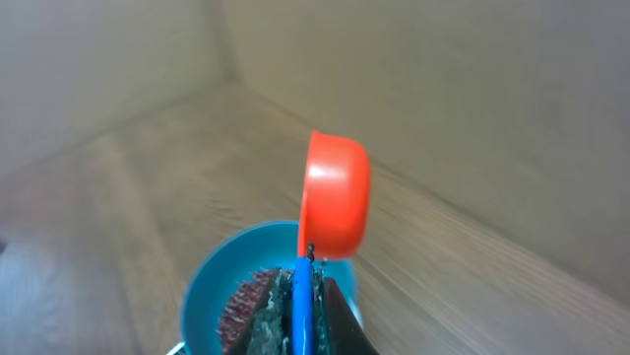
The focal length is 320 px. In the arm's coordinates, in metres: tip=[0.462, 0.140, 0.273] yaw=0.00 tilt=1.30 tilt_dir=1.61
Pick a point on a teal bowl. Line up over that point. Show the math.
Teal bowl: at (261, 248)
Where the gripper would land: below the picture
Error right in the picture ≈ -0.088 m
Error up in the picture ≈ 0.182 m
Picture right, in the arm's axes = (cos(yaw), sin(yaw)) = (cos(0.00), sin(0.00)) = (1.000, 0.000)
Picture up, in the arm's axes = (-sin(yaw), cos(yaw)) = (0.000, 1.000)
Move = error right × picture right + error up × picture up = -0.088 × (1.000, 0.000) + 0.182 × (0.000, 1.000) = (-0.088, 0.182) m
Goal = tip + move = (0.462, 0.140) + (-0.088, 0.182) = (0.374, 0.322) m
Distance to move = √((-0.088)² + 0.182²) = 0.202 m
Lined up to begin with (within 0.02 m)? 0.202 ≥ 0.02, so no
